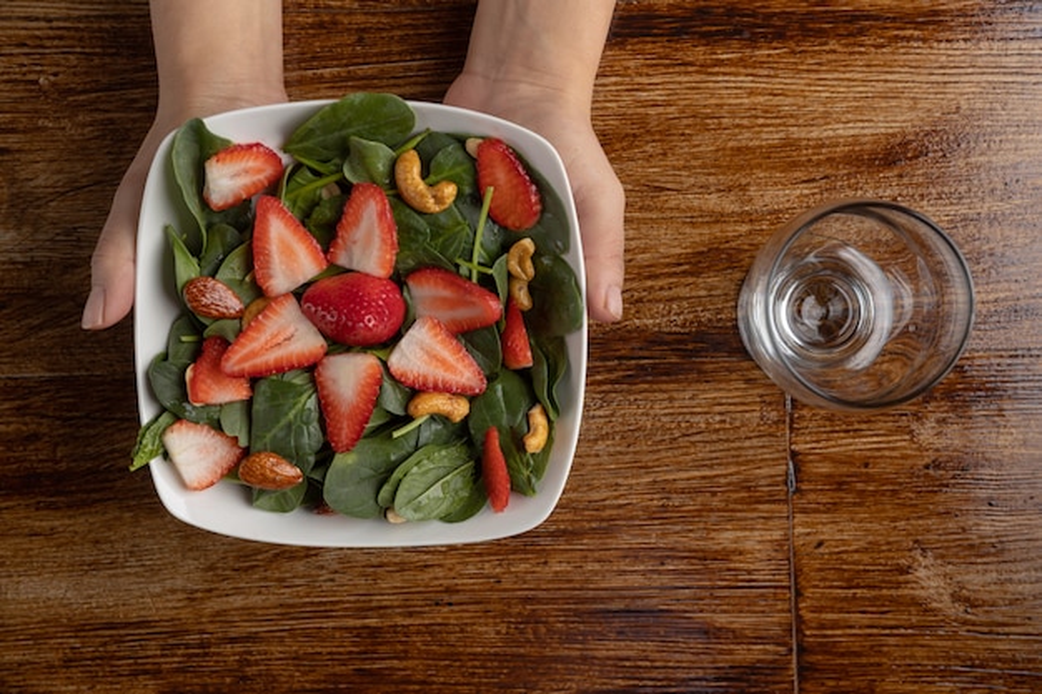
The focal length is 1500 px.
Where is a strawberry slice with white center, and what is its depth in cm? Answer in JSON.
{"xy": [275, 342], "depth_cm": 58.5}
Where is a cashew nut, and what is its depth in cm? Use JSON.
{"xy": [420, 188], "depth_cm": 58.8}
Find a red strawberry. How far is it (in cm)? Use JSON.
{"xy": [355, 308], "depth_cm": 58.0}
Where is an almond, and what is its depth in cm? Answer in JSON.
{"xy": [268, 471], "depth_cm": 57.9}
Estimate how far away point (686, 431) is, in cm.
69.6
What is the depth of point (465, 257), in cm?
60.4
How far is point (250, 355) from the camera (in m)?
0.58
